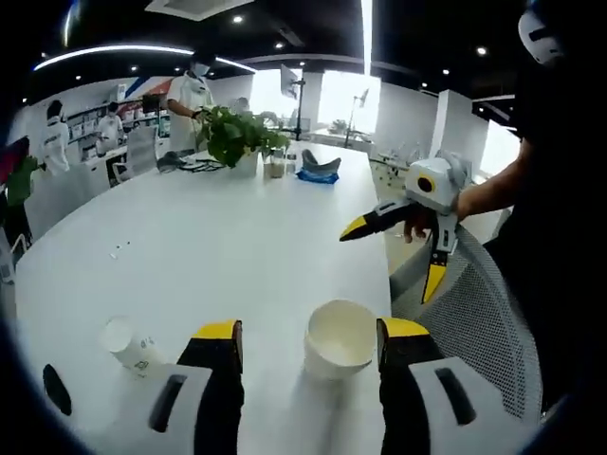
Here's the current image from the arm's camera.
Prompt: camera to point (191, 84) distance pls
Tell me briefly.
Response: Maybe 1.04 m.

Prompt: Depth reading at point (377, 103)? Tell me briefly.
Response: Around 4.56 m.

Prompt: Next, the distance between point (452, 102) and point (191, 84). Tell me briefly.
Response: About 5.14 m.

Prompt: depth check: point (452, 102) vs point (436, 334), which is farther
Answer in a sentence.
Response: Point (452, 102) is further.

